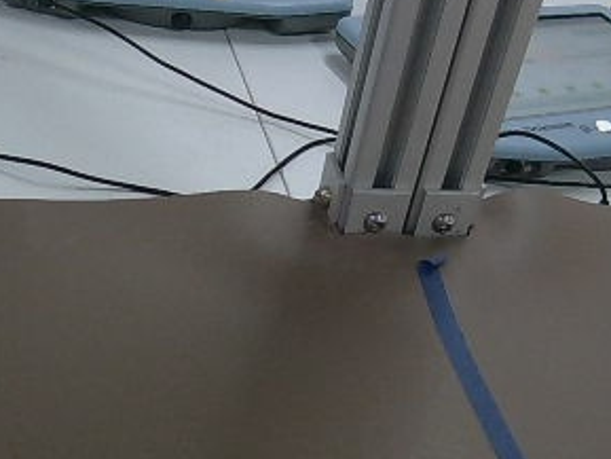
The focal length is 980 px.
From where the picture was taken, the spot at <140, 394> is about 33.3 centimetres away.
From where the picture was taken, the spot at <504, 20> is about 38.5 centimetres away.
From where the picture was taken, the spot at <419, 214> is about 42.6 centimetres away.
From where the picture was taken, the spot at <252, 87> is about 74.4 centimetres away.
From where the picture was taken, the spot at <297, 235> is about 42.3 centimetres away.
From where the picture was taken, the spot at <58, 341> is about 34.7 centimetres away.
